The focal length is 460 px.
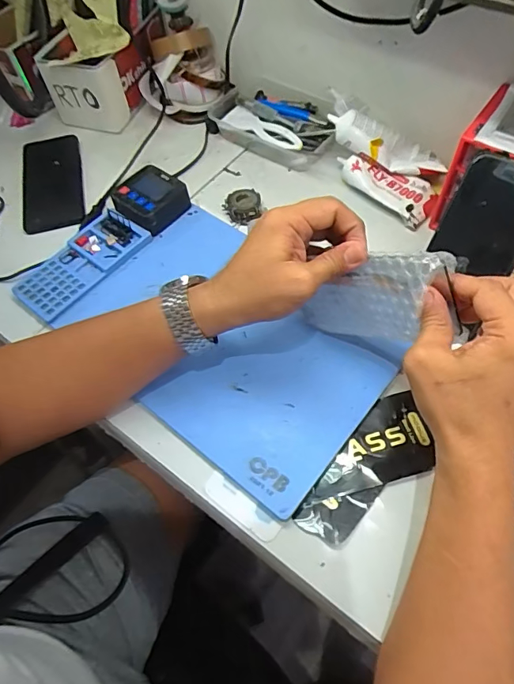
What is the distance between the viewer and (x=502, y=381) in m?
0.280

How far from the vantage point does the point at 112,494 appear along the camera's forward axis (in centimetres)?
59.5

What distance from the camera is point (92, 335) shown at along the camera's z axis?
1.253ft

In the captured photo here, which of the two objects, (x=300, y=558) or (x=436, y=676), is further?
(x=300, y=558)

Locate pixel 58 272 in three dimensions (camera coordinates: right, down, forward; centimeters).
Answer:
(-22.1, -7.7, 51.1)

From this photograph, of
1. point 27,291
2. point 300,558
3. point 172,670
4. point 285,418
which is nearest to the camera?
point 300,558

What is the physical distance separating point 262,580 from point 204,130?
913mm

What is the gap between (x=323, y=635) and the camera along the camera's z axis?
96.2cm

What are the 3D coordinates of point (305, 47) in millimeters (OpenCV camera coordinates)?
(59, -356, 555)

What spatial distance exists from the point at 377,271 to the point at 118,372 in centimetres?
22.6

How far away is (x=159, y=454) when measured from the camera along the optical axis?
0.411 meters

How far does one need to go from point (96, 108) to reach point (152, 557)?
1.975 ft

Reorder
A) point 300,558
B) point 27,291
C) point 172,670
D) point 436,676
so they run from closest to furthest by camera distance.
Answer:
point 436,676
point 300,558
point 27,291
point 172,670

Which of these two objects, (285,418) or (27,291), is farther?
(27,291)

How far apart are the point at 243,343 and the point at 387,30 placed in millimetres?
358

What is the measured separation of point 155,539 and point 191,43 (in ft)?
2.136

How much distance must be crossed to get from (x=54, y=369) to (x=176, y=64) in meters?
0.456

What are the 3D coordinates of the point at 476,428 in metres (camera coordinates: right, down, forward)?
(0.136, 0.054, 0.285)

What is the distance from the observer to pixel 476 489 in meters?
0.282

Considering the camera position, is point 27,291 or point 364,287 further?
point 27,291

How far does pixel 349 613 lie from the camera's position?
1.117 feet

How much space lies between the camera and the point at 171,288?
384mm

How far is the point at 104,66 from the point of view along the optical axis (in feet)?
1.922
